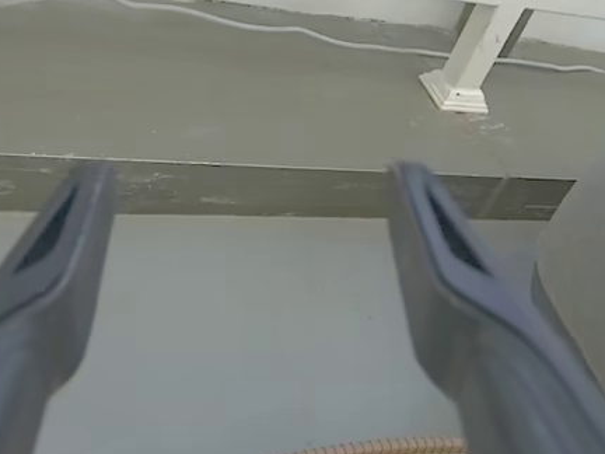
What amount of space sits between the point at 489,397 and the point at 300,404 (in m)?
0.549

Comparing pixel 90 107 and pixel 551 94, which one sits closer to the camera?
pixel 90 107

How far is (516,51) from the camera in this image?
107.2 cm

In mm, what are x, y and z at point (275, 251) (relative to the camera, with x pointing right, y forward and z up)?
(-30, 726, -25)

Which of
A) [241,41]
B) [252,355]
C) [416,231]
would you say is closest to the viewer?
[416,231]

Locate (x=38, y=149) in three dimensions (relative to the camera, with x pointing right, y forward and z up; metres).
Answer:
(-0.248, 0.616, 0.072)

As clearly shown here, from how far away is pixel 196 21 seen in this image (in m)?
0.860

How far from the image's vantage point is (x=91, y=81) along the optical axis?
2.331ft

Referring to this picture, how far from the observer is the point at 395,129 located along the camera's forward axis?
32.26 inches

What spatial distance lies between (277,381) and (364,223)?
242mm

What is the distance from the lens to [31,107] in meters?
0.652

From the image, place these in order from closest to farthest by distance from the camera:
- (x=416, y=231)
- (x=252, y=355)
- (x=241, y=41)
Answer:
(x=416, y=231), (x=252, y=355), (x=241, y=41)

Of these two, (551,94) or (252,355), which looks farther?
(551,94)

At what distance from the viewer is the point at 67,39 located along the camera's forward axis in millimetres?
750

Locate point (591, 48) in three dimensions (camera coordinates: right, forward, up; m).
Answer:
(0.477, 1.161, 0.298)

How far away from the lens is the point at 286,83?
0.822m

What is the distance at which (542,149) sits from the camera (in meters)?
0.884

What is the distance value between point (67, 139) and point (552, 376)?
2.042ft

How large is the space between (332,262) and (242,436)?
8.90 inches

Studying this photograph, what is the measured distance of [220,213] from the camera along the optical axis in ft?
2.392

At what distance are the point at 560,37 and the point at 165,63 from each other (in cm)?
68.2

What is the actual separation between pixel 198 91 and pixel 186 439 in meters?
0.378
